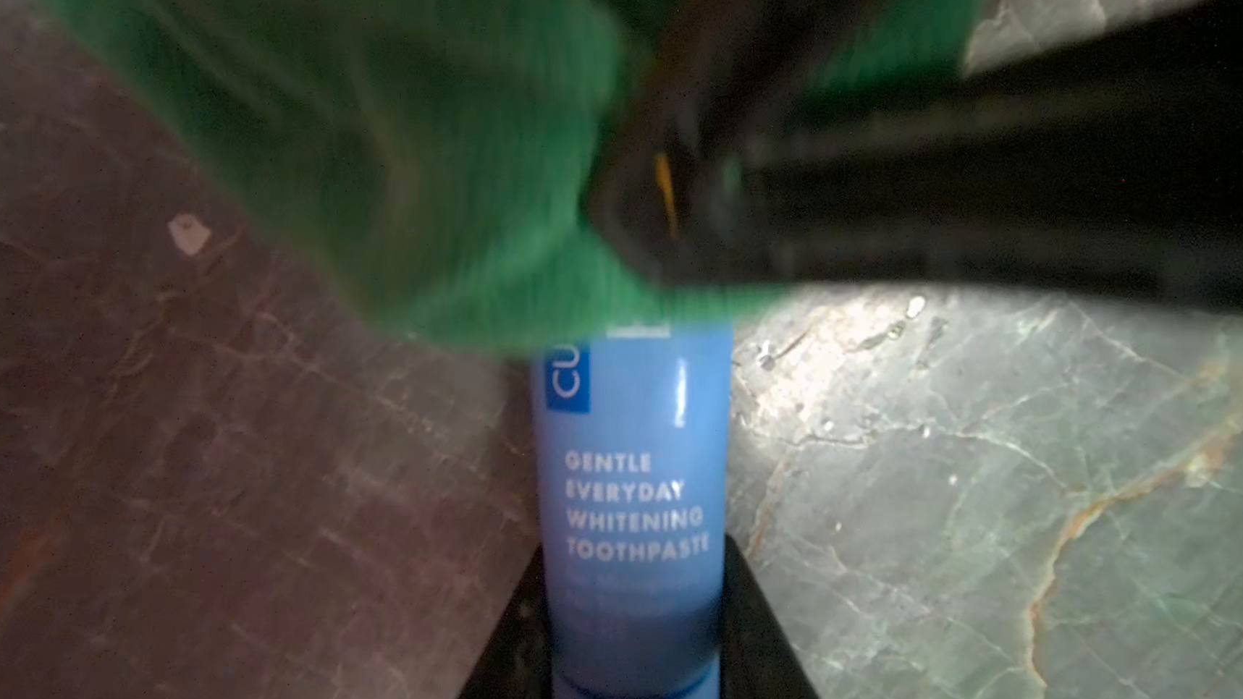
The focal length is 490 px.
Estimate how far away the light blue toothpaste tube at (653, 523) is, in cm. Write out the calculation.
Actual size ≈ 2.8 cm
Edges: (539, 523), (725, 523)
Apparent size = 725 - 539 = 186 px
Depth = focal length · actual size / apparent size = 490 · 2.8 / 186 = 7.4 cm
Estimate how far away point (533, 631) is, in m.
0.072
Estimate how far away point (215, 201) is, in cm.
8.9
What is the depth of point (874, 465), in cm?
9.8
